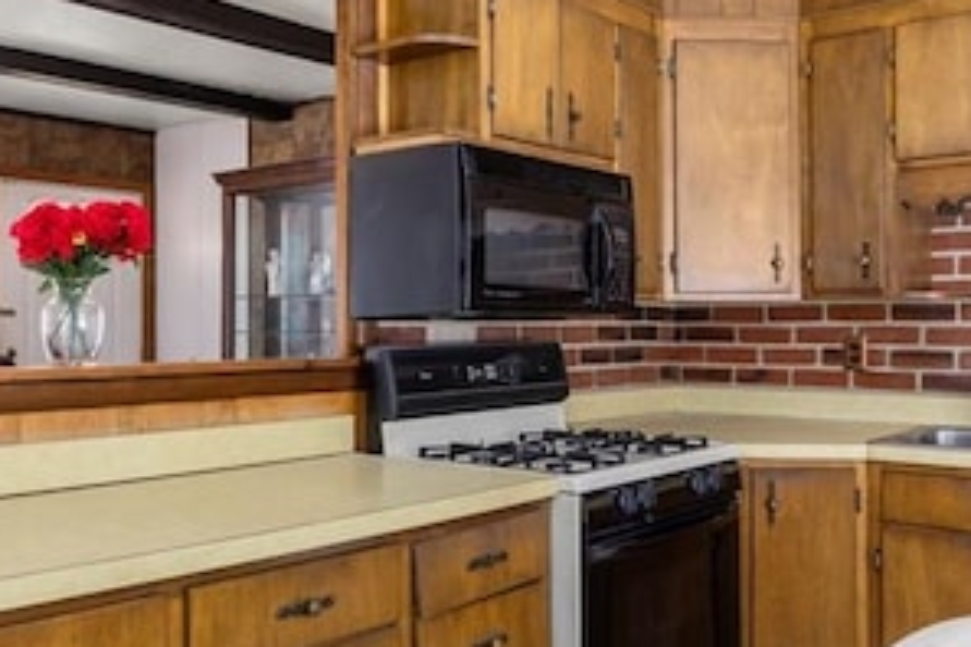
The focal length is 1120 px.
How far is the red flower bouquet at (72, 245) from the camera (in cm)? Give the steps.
Endpoints: (9, 236), (153, 232)
Real size ≈ 30.6 cm
Apparent size = sqrt((153 - 9)^2 + (236 - 232)^2) = 144 px
Depth = focal length * real size / apparent size = 1120 * 30.6 / 144 = 238.0 cm
